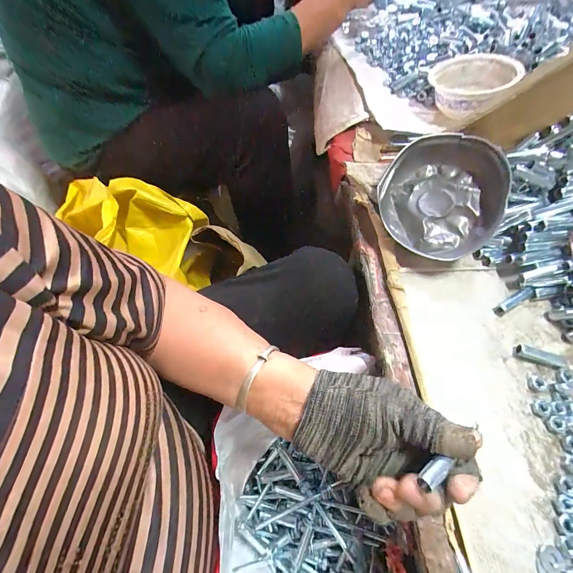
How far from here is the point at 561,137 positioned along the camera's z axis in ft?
1.114

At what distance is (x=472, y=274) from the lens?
347mm

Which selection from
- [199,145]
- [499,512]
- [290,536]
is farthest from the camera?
[199,145]

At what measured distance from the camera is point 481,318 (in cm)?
32.3

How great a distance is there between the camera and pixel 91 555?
0.164 meters

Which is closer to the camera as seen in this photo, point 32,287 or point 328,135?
point 32,287

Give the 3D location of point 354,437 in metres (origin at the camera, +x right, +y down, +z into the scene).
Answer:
(0.049, 0.108, 0.214)

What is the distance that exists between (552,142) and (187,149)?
0.542 meters

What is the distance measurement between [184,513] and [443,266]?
1.191 ft

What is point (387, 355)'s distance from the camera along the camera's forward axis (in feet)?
1.021

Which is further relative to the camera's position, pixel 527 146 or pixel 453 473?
pixel 527 146

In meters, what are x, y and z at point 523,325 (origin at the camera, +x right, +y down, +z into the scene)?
(0.251, 0.041, 0.318)

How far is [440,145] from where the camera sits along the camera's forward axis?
357 mm

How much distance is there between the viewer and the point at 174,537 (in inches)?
10.09

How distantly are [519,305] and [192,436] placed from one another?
0.368 metres

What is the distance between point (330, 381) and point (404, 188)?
27.8 cm

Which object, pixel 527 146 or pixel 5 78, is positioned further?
pixel 5 78

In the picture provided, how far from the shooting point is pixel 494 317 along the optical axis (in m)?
0.323

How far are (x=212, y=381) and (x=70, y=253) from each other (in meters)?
0.148

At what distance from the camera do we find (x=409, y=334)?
12.29 inches

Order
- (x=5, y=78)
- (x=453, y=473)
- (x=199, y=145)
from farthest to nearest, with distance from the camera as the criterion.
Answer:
(x=5, y=78)
(x=199, y=145)
(x=453, y=473)

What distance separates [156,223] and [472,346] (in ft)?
1.892

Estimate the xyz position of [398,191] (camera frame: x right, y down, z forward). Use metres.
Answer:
(0.145, -0.123, 0.387)
